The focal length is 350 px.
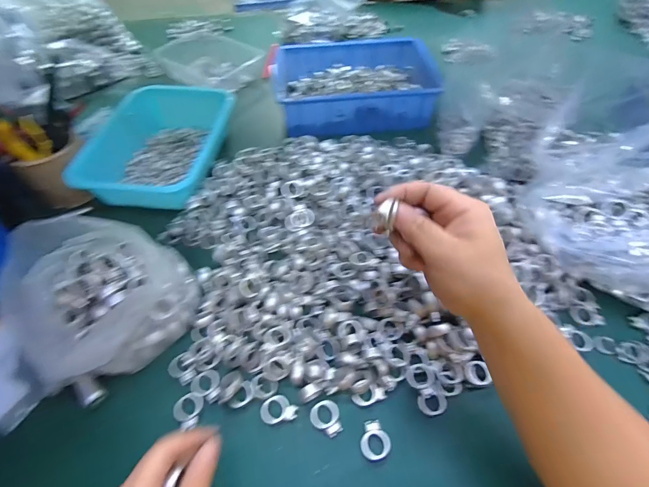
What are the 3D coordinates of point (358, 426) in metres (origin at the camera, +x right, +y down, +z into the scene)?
(0.035, 0.188, 0.359)

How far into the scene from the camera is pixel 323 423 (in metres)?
0.355

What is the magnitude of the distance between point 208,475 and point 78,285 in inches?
9.54

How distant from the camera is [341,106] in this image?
626 mm

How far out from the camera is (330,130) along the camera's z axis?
0.672 m

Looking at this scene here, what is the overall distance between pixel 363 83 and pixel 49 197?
571mm

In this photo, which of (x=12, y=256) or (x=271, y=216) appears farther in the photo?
(x=271, y=216)

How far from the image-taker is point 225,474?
13.13 inches

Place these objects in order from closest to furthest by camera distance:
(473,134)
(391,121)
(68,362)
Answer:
(68,362), (473,134), (391,121)

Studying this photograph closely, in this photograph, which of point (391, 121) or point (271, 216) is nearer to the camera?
point (271, 216)

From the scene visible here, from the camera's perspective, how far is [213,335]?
0.403 meters

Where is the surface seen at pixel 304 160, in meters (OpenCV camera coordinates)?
(-0.032, -0.128, 0.540)

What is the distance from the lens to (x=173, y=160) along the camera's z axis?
602 mm

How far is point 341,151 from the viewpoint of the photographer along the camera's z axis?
1.687ft

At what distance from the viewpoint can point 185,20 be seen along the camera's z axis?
922mm

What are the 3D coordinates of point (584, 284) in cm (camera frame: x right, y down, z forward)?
(32.4, 5.1, 43.5)

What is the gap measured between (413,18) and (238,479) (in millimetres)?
1176

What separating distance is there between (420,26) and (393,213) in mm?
1002

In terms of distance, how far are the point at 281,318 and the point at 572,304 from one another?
13.96 inches

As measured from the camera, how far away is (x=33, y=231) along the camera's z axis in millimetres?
390

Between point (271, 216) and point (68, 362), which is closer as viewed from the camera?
point (68, 362)

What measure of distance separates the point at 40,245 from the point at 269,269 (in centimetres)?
26.2

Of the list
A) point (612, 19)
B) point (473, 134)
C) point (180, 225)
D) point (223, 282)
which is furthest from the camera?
point (612, 19)
